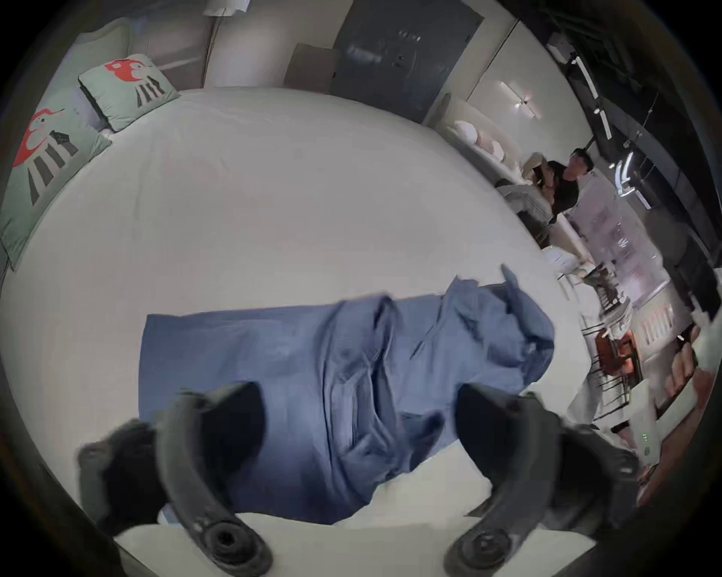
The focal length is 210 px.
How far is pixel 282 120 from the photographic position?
1.389 ft

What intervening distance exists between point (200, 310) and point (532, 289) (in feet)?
1.950

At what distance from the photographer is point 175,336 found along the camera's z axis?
128 millimetres

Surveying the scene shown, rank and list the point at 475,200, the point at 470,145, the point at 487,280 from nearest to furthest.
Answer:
the point at 487,280
the point at 475,200
the point at 470,145

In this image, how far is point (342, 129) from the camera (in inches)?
19.38

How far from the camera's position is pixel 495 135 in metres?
2.214

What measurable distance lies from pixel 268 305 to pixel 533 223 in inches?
72.91

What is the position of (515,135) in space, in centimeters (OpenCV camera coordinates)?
(261.9, -260.1, 238.2)

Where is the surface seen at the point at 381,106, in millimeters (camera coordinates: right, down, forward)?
(256, -2308, 2054)

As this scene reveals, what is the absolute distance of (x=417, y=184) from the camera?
428 millimetres

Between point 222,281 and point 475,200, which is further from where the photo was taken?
point 475,200

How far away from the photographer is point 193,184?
21.5cm

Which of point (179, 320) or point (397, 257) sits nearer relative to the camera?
point (179, 320)

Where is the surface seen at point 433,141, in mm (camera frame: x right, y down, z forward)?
(340, -699, 828)

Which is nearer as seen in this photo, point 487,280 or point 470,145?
point 487,280

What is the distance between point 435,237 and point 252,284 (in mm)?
277

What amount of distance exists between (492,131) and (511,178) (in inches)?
60.48

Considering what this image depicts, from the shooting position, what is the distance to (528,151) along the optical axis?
2652 mm

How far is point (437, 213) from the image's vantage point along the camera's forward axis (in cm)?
37.9

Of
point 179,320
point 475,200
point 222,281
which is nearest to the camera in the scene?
point 179,320

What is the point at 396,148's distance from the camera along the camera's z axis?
0.533m

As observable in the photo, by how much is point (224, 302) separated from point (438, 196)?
1.488 feet

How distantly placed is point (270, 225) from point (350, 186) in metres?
0.161
